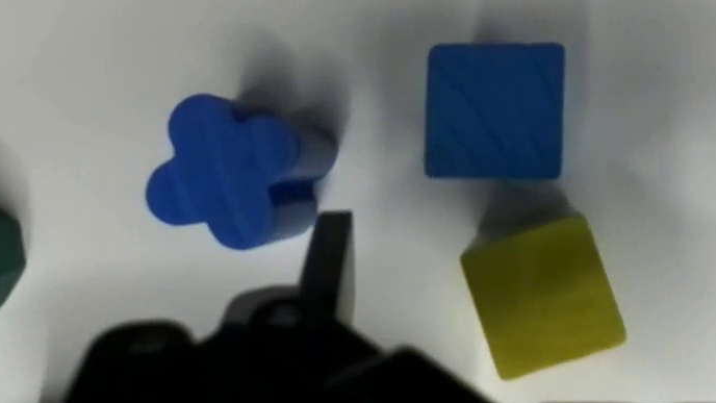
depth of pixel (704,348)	0.215 m
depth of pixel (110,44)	0.250 m
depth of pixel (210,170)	0.201 m
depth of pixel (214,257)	0.245 m
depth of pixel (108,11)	0.250 m
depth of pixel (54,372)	0.258 m
